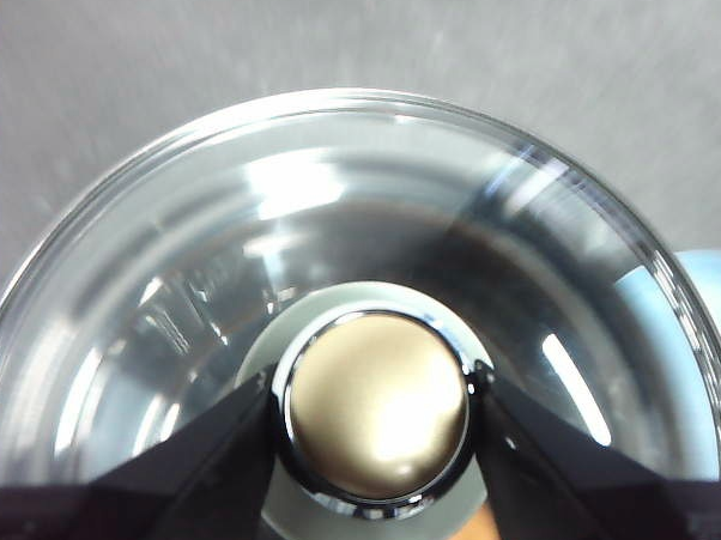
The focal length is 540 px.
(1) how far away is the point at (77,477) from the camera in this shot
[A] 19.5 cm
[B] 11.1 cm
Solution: A
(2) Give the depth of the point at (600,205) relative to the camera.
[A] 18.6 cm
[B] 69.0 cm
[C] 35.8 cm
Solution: A
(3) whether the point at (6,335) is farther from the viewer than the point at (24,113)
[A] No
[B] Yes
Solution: A
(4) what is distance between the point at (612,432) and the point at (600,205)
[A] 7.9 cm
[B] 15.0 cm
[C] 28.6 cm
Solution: A
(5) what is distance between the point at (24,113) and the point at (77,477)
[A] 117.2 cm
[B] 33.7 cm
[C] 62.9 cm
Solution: B
